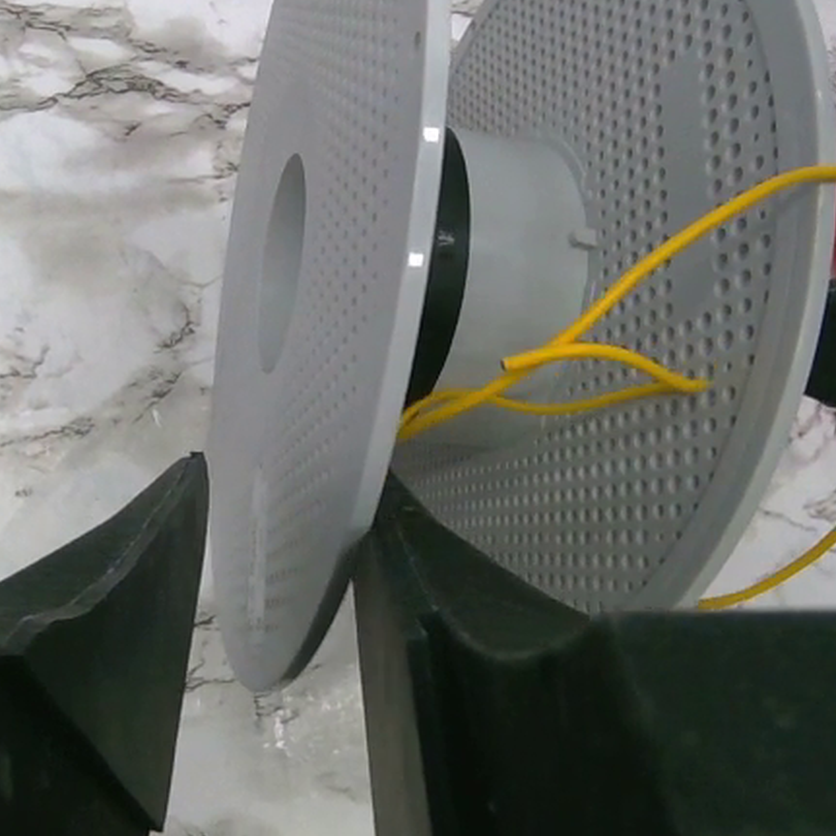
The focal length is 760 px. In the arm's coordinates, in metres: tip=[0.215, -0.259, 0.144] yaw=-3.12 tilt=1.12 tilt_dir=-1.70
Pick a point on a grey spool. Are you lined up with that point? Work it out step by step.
Grey spool: at (648, 45)
Where the gripper would land if it went straight down: (283, 481)
Gap right in the image ~ 0.065 m
Gap up in the image ~ 0.085 m
Image right, in the arm's axes = (cos(yaw), sin(yaw)) = (cos(-3.12), sin(-3.12)) = (-1.000, -0.022)
Image up, in the arm's axes = (-sin(yaw), cos(yaw)) = (0.022, -1.000)
Move = gap right * image right + gap up * image up = 0.065 * (-1.000, -0.022) + 0.085 * (0.022, -1.000) = (-0.063, -0.086) m
Target = tip + move = (0.215, -0.259) + (-0.063, -0.086) = (0.152, -0.345) m
Length of the move = sqrt((-0.063)**2 + (-0.086)**2) = 0.107 m
Lined up (within 0.02 m)? 0.107 >= 0.02, so no
